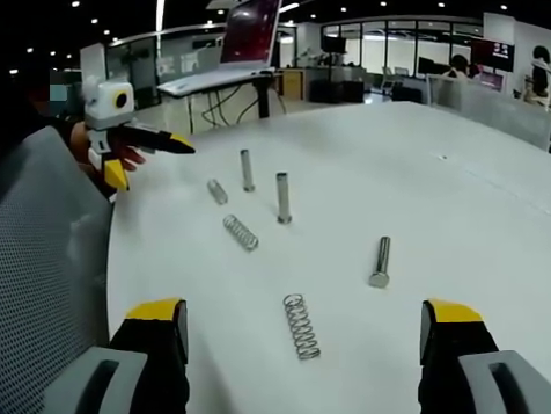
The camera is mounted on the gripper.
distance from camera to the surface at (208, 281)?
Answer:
Around 21.7cm
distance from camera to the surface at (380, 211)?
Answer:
Around 28.6cm
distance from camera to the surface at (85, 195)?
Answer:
Around 28.8cm
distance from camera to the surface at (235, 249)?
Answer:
Around 25.2cm
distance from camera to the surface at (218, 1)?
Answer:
Around 351.7cm
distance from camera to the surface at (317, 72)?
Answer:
Around 442.2cm
